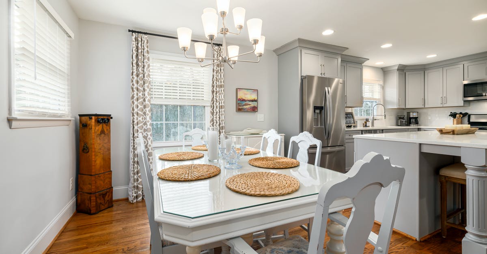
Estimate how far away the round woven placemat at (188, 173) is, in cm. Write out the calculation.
Endpoints: (157, 173), (220, 171)
Real size ~ 41.0 cm
Size in pixels = sqrt((220 - 157)**2 + (173 - 171)**2) = 63 px
Focal length ~ 220 px
Distance from the camera = focal length * real size / size in pixels = 220 * 41.0 / 63 = 143.2 cm
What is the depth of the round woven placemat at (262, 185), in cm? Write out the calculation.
Endpoints: (225, 183), (299, 183)
Real size ~ 39.3 cm
Size in pixels = 299 - 225 = 74 px
Distance from the camera = focal length * real size / size in pixels = 220 * 39.3 / 74 = 116.8 cm
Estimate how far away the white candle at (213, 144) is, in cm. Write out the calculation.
Endpoints: (212, 130), (212, 161)
Real size ~ 25.8 cm
Size in pixels = 161 - 130 = 31 px
Distance from the camera = focal length * real size / size in pixels = 220 * 25.8 / 31 = 183.1 cm
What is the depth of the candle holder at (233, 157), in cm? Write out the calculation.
Endpoints: (220, 152), (243, 152)
Real size ~ 16.9 cm
Size in pixels = 243 - 220 = 23 px
Distance from the camera = focal length * real size / size in pixels = 220 * 16.9 / 23 = 161.7 cm
